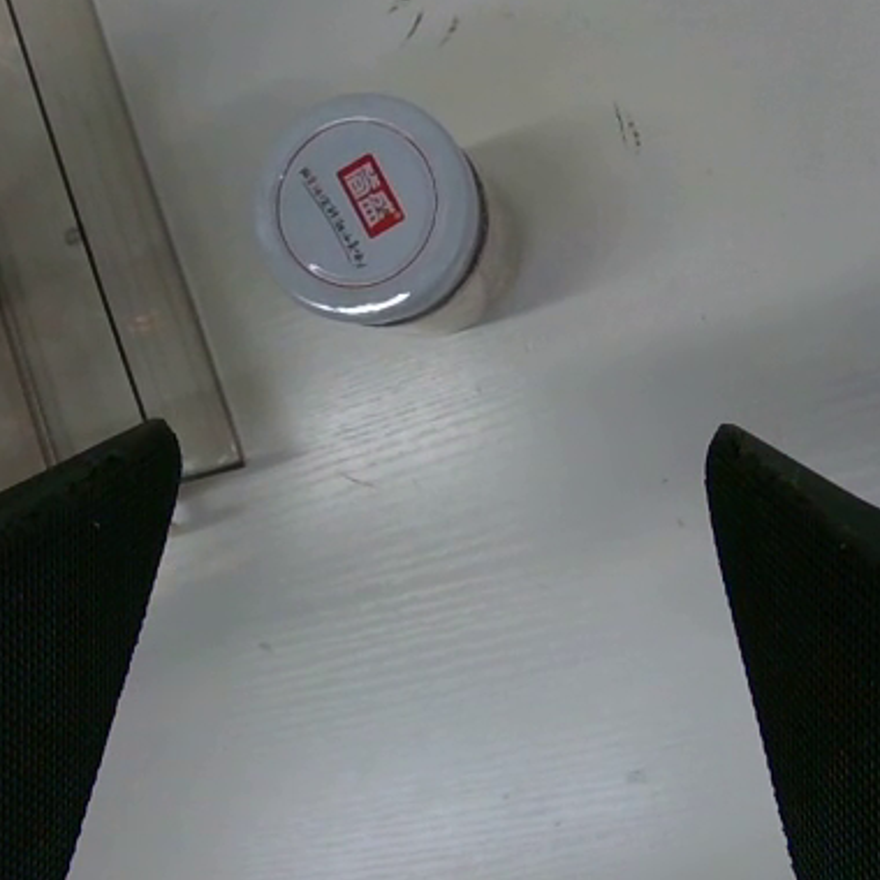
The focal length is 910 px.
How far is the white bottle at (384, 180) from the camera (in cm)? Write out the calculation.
Physical span ~ 6.1 cm
Opposite edges: (384, 96), (384, 325)
Span in the image = 325 - 96 = 229 px
Depth = focal length * physical span / span in the image = 910 * 6.1 / 229 = 24.2 cm
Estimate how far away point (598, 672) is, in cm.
31.7
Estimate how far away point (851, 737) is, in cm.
9.1
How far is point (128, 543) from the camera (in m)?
0.128
